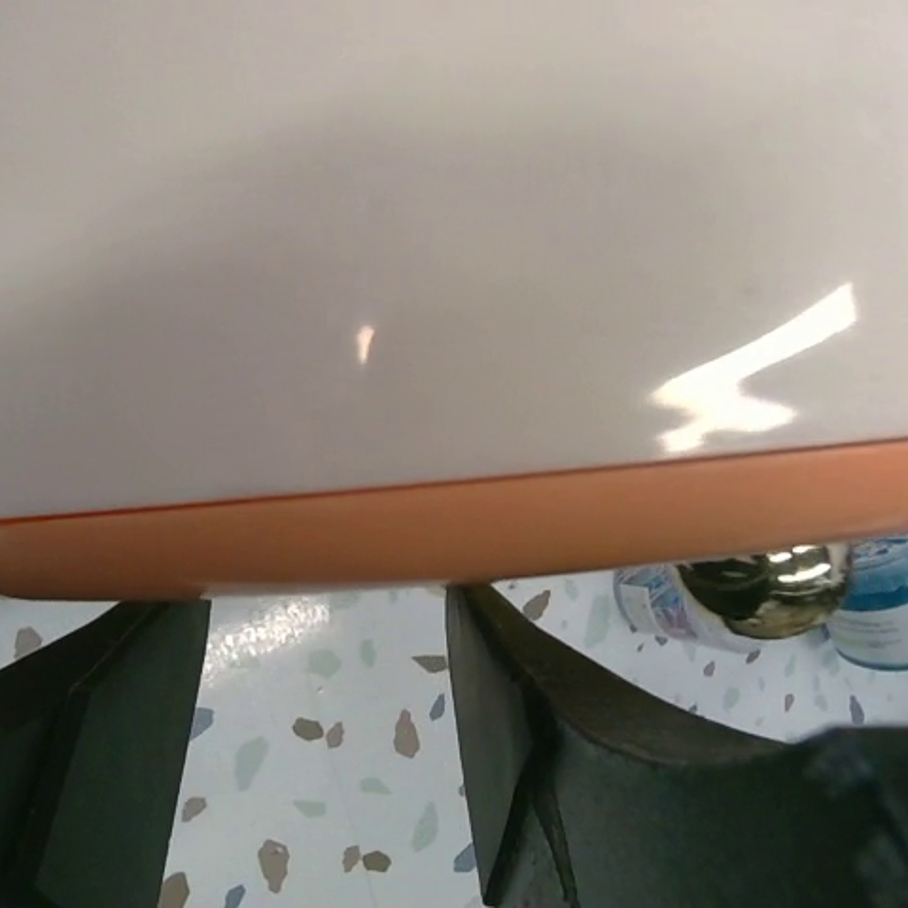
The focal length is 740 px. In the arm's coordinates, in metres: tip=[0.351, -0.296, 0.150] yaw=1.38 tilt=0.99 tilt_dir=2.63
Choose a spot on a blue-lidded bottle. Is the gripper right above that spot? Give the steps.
Blue-lidded bottle: at (897, 623)
Spot straight below the gripper: (173, 550)
Error right in the picture ≈ 0.377 m
Error up in the picture ≈ -0.043 m
Picture right, in the arm's axes = (cos(yaw), sin(yaw)) = (cos(1.38), sin(1.38)) = (0.190, 0.982)
Picture up, in the arm's axes = (-sin(yaw), cos(yaw)) = (-0.982, 0.190)
Move = error right × picture right + error up × picture up = 0.377 × (0.190, 0.982) + (-0.043) × (-0.982, 0.190) = (0.114, 0.362) m
New position = tip + move = (0.351, -0.296) + (0.114, 0.362) = (0.465, 0.066) m
Distance to move = √(0.114² + 0.362²) = 0.380 m
Lined up (within 0.02 m)? 0.380 ≥ 0.02, so no
